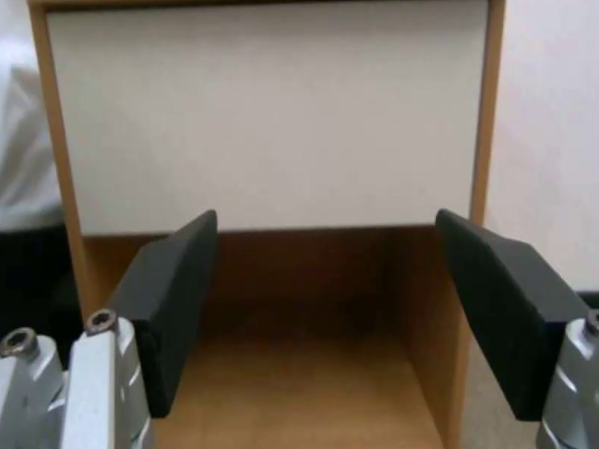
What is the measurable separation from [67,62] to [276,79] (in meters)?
0.175

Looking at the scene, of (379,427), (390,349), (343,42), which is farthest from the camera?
(390,349)

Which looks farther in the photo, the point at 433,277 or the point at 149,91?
the point at 433,277

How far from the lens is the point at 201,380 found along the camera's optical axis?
0.504 meters

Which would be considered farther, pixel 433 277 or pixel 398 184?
pixel 433 277

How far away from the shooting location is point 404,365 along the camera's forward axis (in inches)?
20.43

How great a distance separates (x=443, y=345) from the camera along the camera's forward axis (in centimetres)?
40.9

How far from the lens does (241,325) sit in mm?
603

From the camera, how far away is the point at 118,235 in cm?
34.1

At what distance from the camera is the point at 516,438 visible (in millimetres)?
504

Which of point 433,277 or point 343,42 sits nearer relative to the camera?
point 343,42

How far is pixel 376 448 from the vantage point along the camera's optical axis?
1.351ft

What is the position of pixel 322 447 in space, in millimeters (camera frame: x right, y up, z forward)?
(26, -191, 417)

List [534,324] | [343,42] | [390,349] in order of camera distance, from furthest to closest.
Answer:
[390,349]
[343,42]
[534,324]

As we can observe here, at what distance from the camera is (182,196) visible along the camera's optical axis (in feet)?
1.086

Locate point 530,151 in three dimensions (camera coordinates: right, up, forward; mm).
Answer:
(406, 96, 642)

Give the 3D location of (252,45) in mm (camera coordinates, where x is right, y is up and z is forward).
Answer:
(-39, 110, 296)

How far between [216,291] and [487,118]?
1.656ft

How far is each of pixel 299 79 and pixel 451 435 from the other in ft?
1.073

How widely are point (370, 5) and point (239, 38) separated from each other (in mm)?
106

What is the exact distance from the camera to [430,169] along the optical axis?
1.072 ft

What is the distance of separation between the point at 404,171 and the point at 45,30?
31.6cm

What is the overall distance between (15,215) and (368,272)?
0.526 meters
